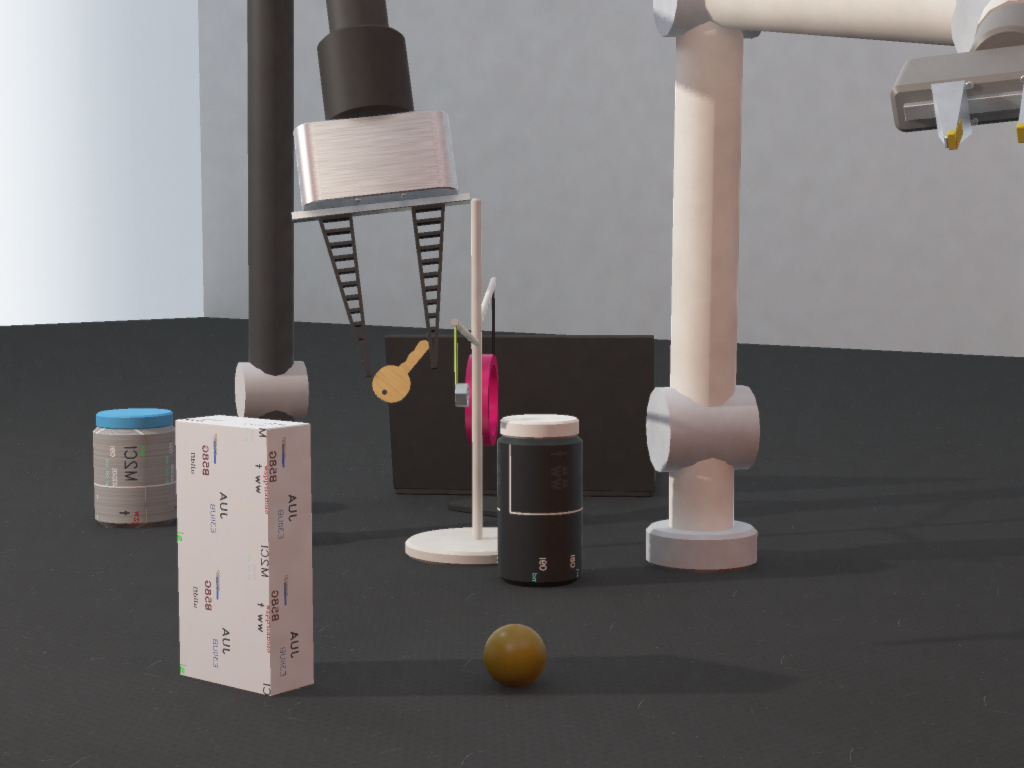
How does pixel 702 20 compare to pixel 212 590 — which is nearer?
pixel 212 590

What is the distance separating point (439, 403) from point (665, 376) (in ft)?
5.984

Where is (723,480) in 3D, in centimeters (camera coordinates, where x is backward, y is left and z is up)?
(-156.4, -19.5, -8.9)

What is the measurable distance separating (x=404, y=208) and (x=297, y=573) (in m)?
0.289

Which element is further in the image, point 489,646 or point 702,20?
point 702,20

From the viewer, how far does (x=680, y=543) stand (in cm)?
154.7

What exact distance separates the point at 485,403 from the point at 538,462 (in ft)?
0.908

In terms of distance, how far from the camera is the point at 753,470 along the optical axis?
223.0cm

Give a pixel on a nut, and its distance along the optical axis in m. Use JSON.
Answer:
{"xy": [462, 395], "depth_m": 1.472}

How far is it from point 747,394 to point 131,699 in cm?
67.6

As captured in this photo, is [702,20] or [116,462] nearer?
[702,20]

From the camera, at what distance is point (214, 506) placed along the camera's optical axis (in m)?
1.154

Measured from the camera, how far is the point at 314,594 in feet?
4.788

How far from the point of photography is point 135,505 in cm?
179.1

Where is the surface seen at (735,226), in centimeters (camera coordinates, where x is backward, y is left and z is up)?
(-154.3, -20.4, 14.3)

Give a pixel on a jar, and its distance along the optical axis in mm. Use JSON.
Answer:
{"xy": [135, 468], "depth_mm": 1788}

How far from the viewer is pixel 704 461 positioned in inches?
61.31

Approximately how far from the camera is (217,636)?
116.1 cm

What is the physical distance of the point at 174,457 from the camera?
1.823 meters
